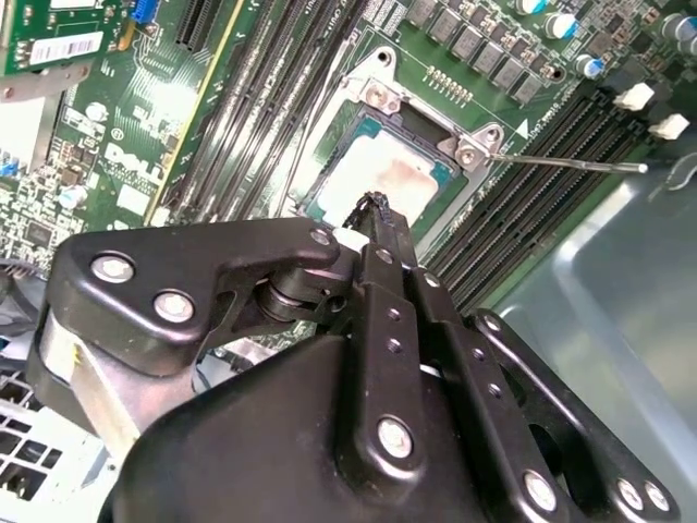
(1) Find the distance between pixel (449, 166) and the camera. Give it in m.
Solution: Close to 0.189 meters.
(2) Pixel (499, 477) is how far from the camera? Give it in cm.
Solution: The camera is 6.8 centimeters from pixel (499, 477).
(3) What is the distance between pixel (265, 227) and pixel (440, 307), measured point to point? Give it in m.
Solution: Best guess: 0.052 meters.
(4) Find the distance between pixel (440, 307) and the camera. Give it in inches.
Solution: The camera is 4.7 inches from pixel (440, 307).
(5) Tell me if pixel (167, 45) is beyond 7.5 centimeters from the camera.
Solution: Yes.
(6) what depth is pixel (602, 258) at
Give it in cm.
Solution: It's roughly 19.1 centimeters from the lens.
